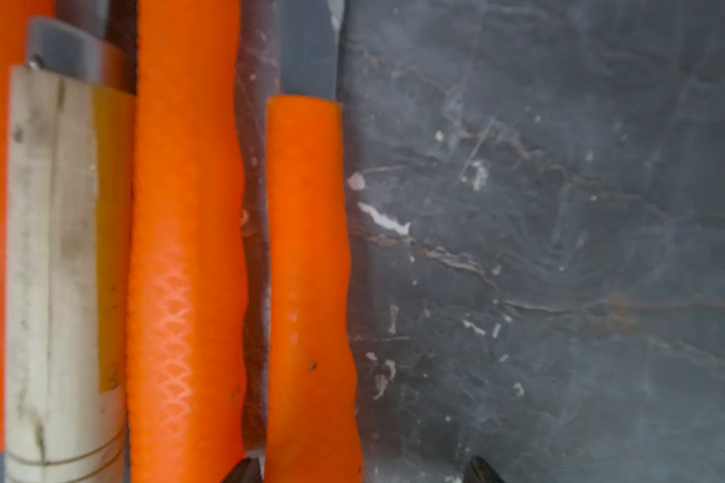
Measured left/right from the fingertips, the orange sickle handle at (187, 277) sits 0.039 metres left.
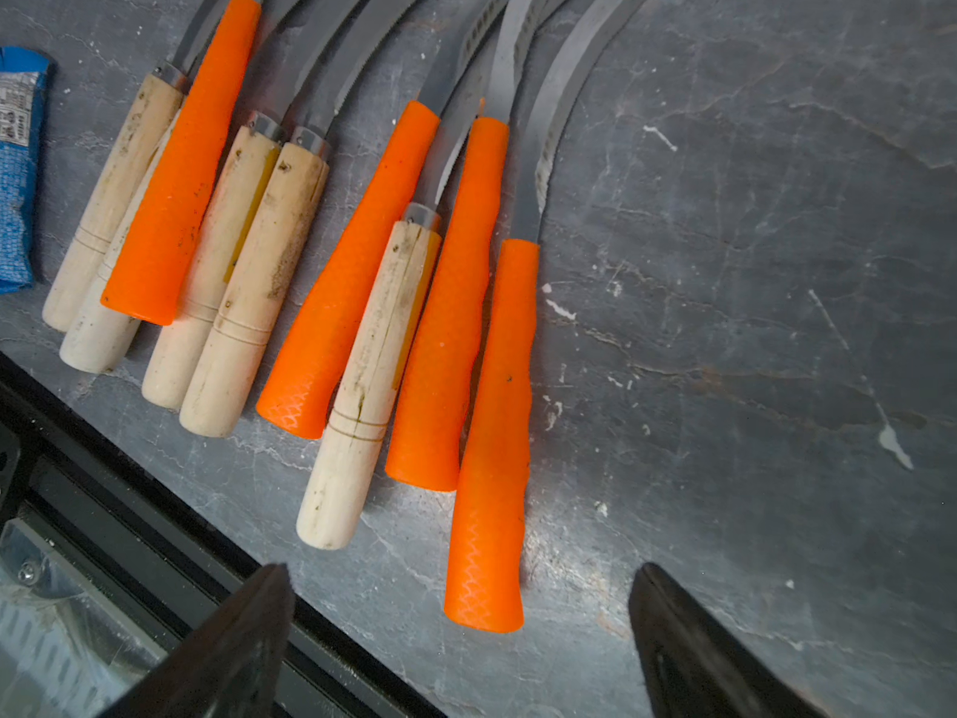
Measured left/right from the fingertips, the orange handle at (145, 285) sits 0.134 metres left.
